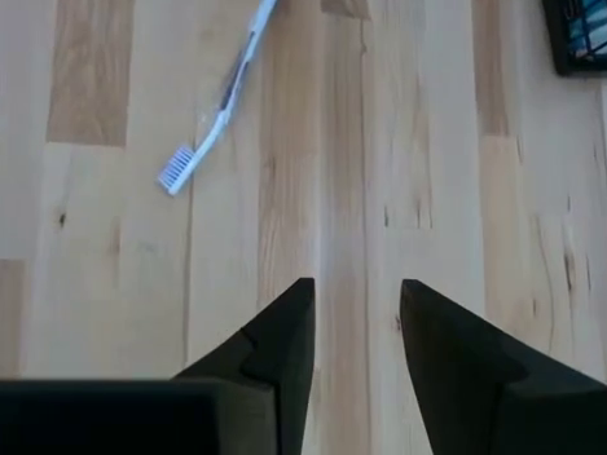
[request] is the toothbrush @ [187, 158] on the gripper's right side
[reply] No.
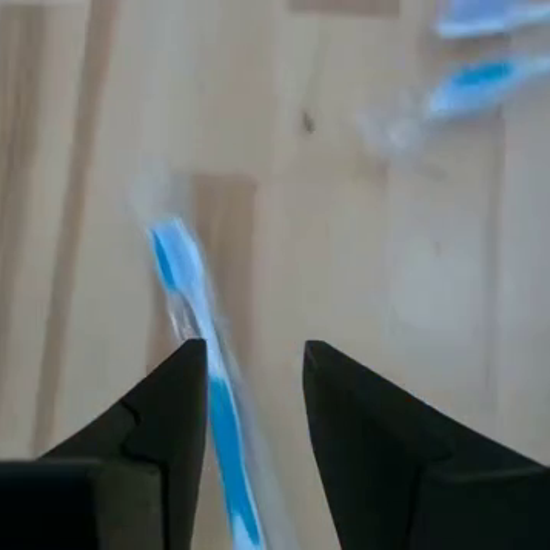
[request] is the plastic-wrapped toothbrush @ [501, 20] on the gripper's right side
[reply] Yes.
